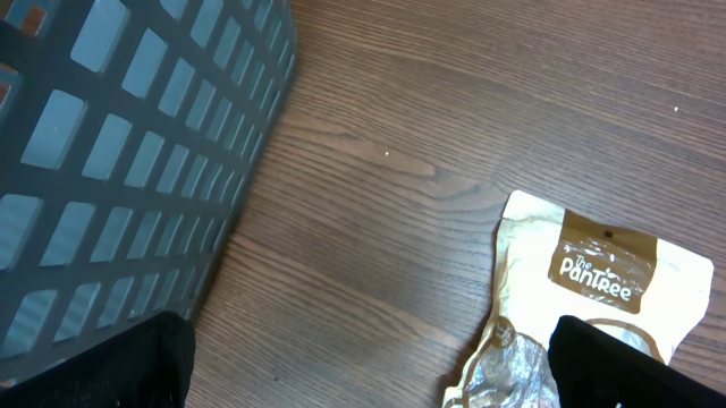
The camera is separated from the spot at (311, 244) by 32.2cm.
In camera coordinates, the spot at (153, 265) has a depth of 20.8cm.
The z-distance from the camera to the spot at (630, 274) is 27.0cm.
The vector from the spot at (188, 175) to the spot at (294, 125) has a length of 14.4cm.
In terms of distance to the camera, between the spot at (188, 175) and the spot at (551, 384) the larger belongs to the spot at (551, 384).
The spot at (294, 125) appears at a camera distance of 33.8cm.
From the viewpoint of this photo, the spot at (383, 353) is 30.4cm away.
